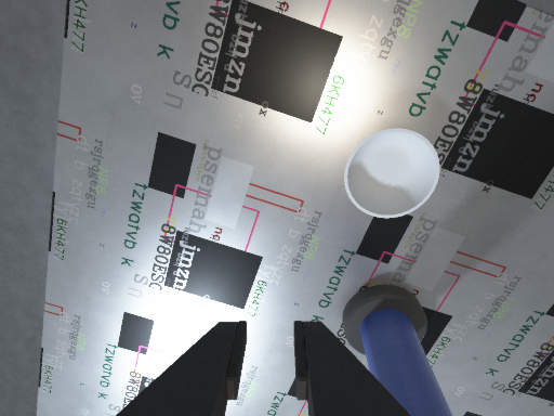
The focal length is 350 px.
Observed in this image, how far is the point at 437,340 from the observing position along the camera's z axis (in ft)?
1.356

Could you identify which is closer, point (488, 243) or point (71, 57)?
point (71, 57)

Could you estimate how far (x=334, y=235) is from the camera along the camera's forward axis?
0.367 meters

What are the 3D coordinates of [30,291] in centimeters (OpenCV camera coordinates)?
(-100.3, 34.2, 143.9)

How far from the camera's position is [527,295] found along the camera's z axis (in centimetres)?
38.3

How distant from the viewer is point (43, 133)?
1.175m

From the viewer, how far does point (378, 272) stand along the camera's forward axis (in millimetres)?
382

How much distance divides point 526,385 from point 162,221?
0.476 m

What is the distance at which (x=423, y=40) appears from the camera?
292mm

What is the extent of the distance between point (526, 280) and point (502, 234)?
0.065 m

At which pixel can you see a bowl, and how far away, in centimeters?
(392, 172), 33.3 centimeters

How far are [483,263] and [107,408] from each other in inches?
20.35

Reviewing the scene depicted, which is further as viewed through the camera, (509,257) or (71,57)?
(509,257)

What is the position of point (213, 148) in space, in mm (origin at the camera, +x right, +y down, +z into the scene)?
(-61, -56, 338)

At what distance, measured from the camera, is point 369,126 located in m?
0.322

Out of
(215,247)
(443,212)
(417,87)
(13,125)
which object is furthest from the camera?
(13,125)

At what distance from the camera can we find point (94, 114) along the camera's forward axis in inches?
13.02

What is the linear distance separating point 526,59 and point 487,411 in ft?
1.381
